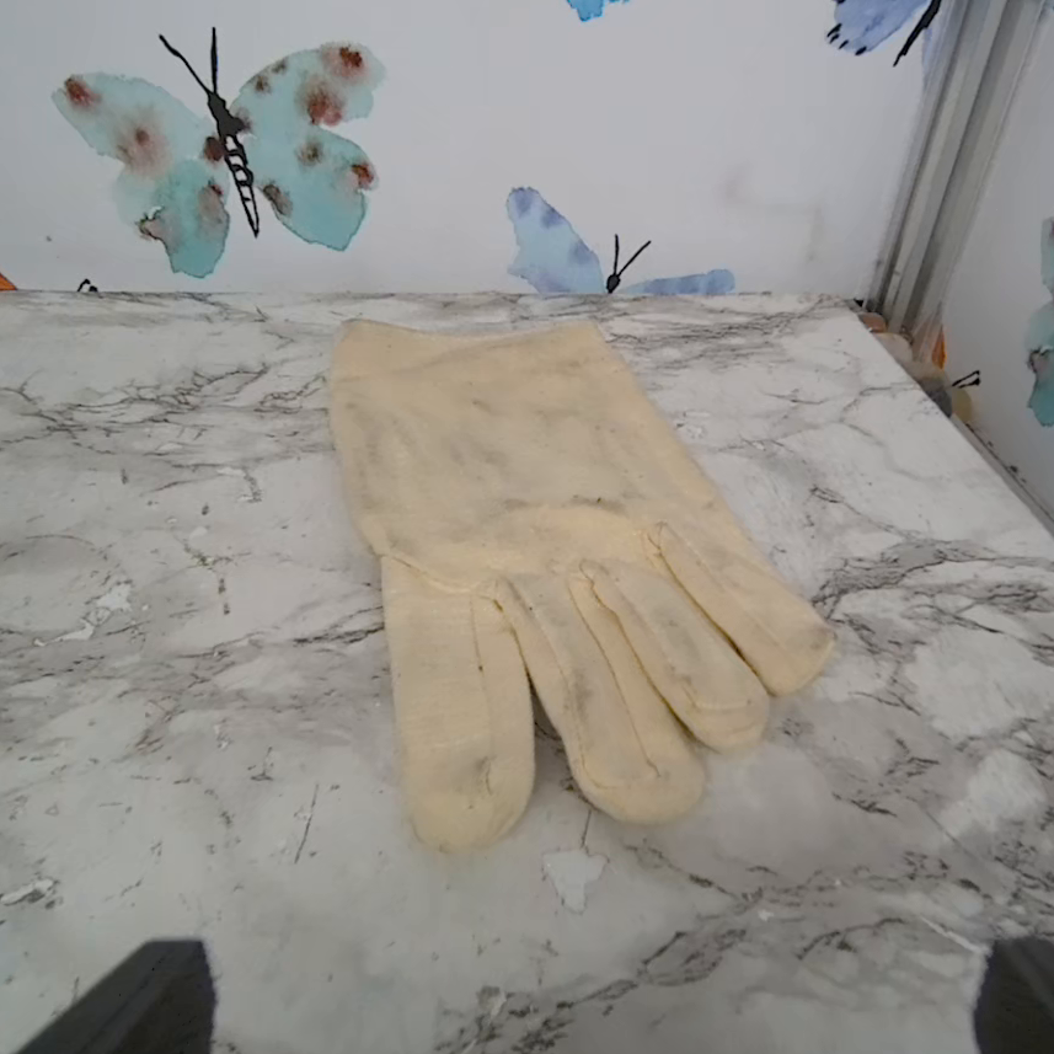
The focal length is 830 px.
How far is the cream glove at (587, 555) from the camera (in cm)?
27.6
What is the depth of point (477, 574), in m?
0.262
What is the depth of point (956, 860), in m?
0.215
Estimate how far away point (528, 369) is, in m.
0.355
